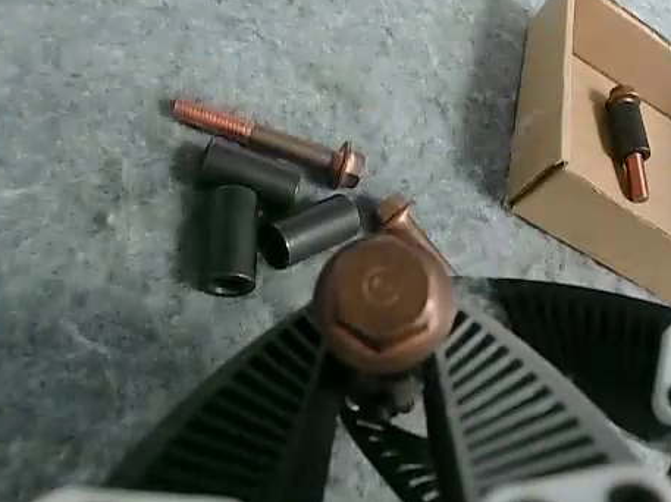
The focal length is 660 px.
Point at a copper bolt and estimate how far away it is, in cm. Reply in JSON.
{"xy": [339, 165], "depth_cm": 23.9}
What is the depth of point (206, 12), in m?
0.251
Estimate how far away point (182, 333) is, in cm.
19.5
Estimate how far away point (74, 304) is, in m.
0.184
